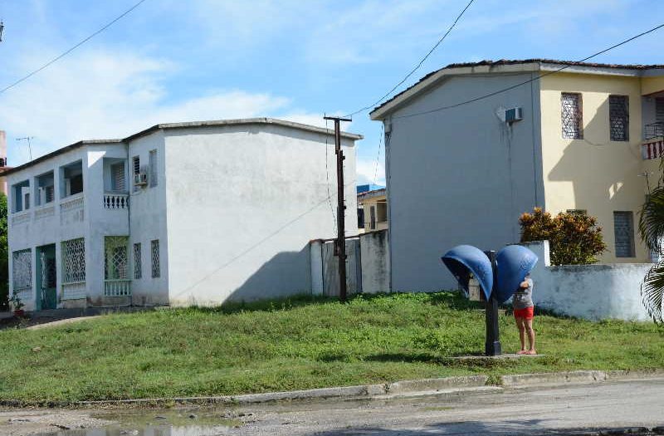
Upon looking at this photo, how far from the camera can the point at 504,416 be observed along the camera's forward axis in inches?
415

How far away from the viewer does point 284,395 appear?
13.4 metres

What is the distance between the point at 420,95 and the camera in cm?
2941

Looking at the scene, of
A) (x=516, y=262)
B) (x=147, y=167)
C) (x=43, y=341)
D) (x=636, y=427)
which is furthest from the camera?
(x=147, y=167)

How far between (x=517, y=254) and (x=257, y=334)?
621 centimetres

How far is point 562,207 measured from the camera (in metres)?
25.0

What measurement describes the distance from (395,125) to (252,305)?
26.2ft

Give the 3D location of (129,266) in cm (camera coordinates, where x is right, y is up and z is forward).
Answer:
(-755, -182, 3416)

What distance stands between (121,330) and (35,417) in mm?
9589

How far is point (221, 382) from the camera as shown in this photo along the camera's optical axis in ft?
46.6

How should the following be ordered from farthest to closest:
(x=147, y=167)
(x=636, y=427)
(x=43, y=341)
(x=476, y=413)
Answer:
(x=147, y=167) → (x=43, y=341) → (x=476, y=413) → (x=636, y=427)

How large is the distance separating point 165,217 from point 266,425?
21412 mm

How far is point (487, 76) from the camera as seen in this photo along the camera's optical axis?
26828mm

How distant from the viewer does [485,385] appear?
46.9 ft

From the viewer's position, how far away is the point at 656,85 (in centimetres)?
2588

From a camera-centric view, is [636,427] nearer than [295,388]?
Yes

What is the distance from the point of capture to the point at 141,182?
3272 centimetres

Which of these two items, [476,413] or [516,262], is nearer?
[476,413]

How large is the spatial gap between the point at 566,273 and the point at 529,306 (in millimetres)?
5474

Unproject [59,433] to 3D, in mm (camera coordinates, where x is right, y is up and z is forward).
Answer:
(-3318, -2616, 11180)

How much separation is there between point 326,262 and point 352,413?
73.6 ft

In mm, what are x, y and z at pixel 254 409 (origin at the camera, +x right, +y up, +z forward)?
(-1075, -2643, 12719)

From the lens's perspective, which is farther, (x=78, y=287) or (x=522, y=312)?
(x=78, y=287)
